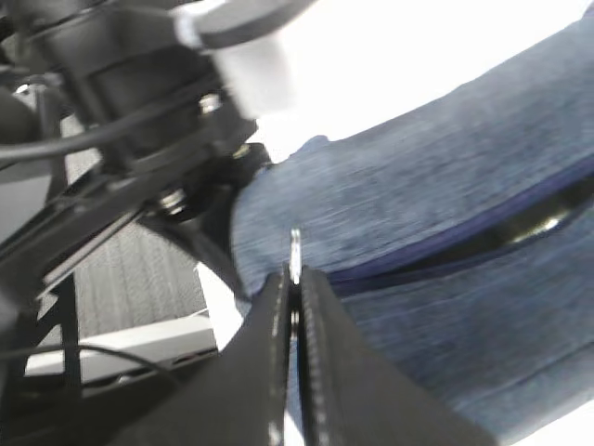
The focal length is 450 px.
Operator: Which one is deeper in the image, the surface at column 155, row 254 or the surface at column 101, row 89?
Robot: the surface at column 155, row 254
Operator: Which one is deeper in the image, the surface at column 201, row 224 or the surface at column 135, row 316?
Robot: the surface at column 135, row 316
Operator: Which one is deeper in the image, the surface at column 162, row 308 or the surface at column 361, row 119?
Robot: the surface at column 162, row 308
